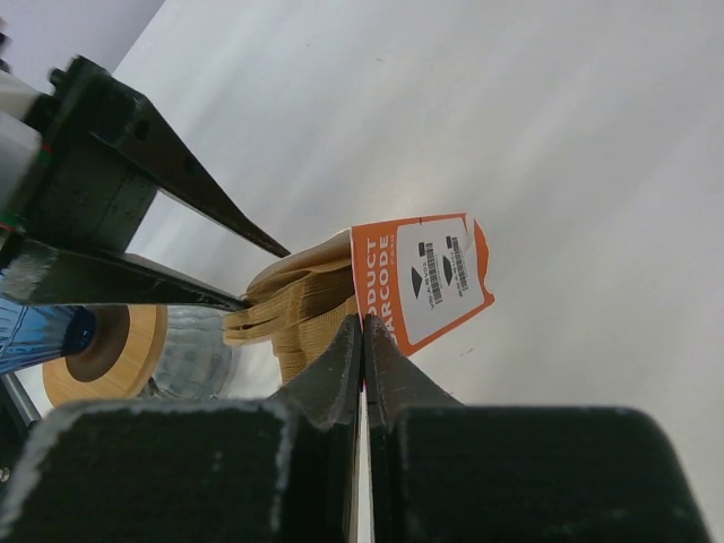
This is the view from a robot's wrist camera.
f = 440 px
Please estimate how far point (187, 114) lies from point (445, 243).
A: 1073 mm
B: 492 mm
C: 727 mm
B
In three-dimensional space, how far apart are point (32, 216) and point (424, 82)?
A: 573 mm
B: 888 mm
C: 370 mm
C
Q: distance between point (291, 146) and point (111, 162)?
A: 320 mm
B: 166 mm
A
